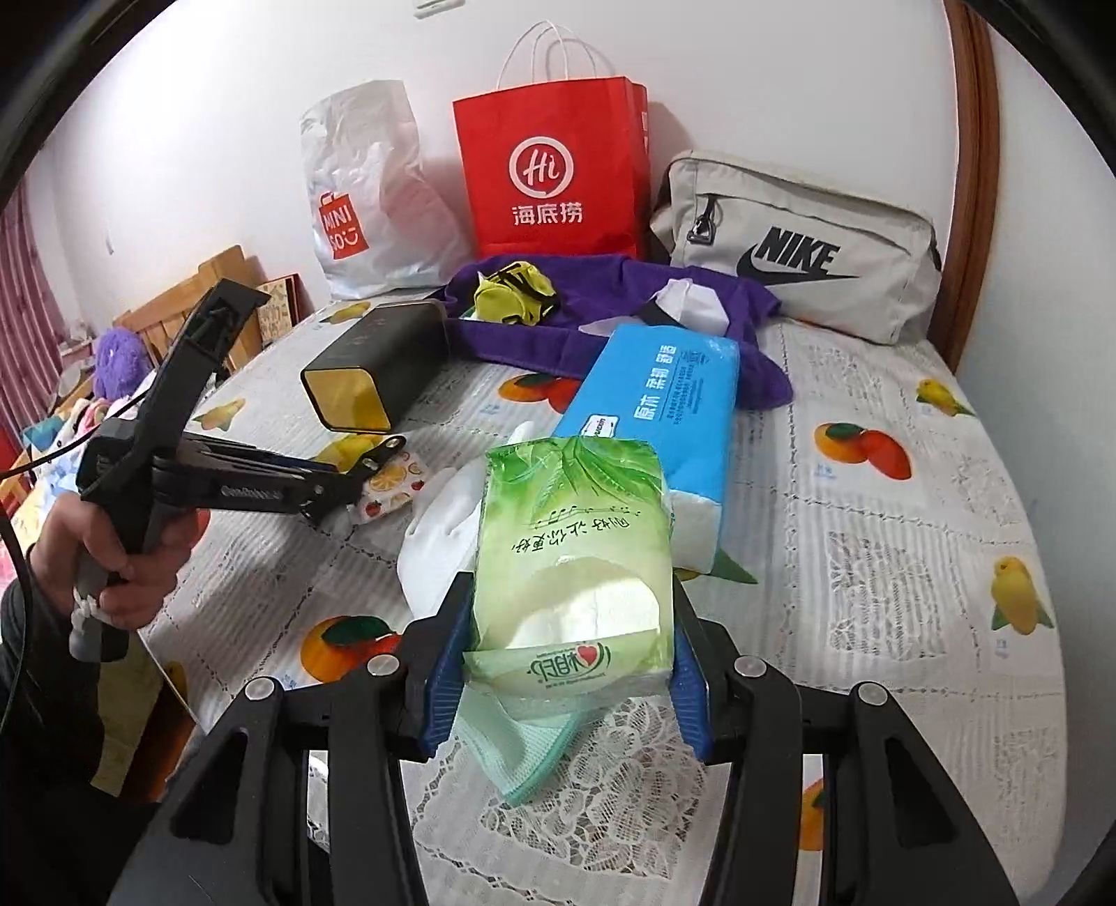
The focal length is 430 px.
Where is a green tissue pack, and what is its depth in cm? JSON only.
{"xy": [571, 599], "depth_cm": 9.9}
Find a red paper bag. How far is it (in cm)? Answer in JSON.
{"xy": [556, 162], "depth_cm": 42.5}
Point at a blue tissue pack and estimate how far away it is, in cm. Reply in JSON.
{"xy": [660, 385], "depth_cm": 22.6}
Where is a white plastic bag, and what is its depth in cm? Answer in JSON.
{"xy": [385, 231], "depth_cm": 46.7}
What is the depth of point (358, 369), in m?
0.276
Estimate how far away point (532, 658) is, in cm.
9.0
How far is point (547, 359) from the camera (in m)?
0.346
